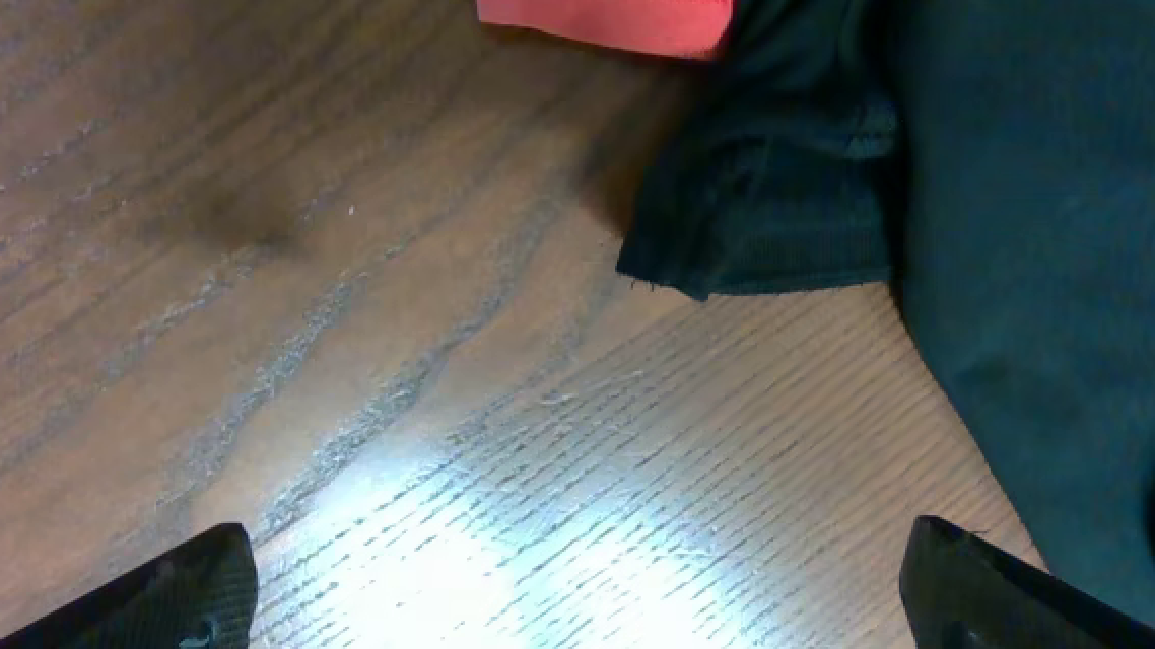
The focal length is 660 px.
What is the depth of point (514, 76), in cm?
15.2
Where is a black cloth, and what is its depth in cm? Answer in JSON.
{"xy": [1050, 69], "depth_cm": 14.3}
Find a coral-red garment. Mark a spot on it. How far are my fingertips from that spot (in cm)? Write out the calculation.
Where the fingertips would meet: at (571, 575), depth ~ 9.5 cm
Coral-red garment: at (656, 13), depth ~ 14.0 cm
Forward = object depth - fingertip depth = 14.0 - 9.5 = 4.5 cm
Right of the fingertips ~ 1.8 cm
Down from the fingertips ~ -10.4 cm
Total distance = sqrt(forward**2 + right**2 + down**2) = sqrt(4.5**2 + 1.8**2 + (-10.4)**2) = 11.5 cm
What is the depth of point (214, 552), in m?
0.088
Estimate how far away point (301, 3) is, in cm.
14.0
